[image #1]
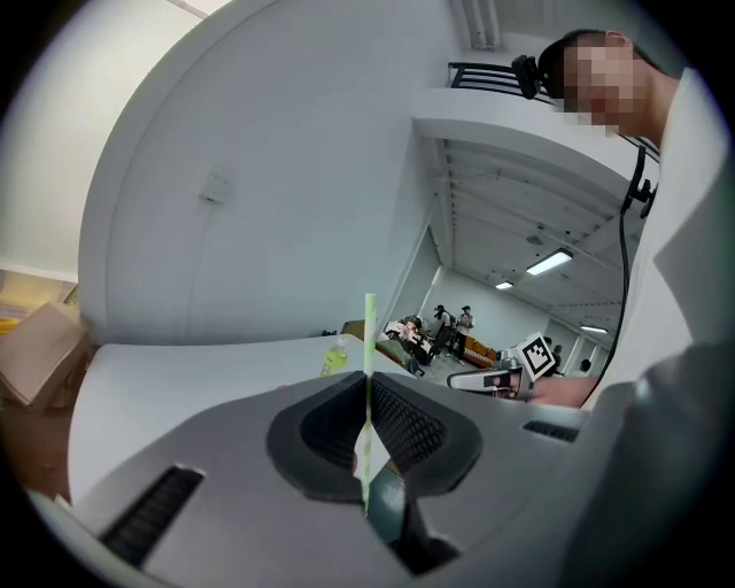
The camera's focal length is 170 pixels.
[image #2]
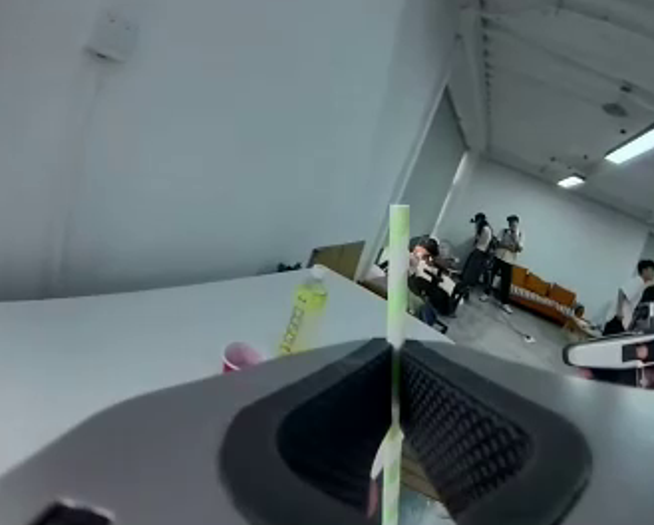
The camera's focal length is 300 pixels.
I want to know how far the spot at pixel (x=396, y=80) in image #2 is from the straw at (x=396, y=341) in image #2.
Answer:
1.56 m
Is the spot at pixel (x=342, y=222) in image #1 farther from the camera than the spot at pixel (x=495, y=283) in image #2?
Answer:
no
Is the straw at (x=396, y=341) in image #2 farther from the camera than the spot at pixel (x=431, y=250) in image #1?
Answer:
no
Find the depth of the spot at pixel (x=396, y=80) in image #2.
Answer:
1.31 m
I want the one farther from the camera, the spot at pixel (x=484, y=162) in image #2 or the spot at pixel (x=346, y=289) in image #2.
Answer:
the spot at pixel (x=484, y=162) in image #2
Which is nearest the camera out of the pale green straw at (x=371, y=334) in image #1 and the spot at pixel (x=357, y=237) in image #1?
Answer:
the pale green straw at (x=371, y=334) in image #1
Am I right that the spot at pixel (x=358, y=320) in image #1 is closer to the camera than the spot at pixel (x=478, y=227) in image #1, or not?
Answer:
yes
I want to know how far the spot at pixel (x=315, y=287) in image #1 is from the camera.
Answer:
0.92 m
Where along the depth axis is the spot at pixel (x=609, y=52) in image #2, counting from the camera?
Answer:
1.12 m
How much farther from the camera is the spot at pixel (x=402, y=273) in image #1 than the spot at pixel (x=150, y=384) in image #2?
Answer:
1.54 m
